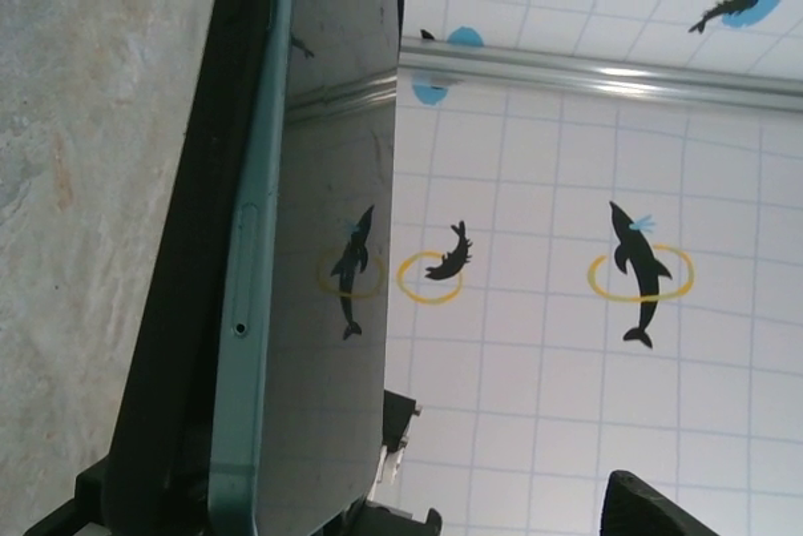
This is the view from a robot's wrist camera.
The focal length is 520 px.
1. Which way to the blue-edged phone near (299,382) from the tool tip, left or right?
left
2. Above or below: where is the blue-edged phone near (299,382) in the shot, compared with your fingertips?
above
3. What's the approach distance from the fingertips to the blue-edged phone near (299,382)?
0.7 centimetres
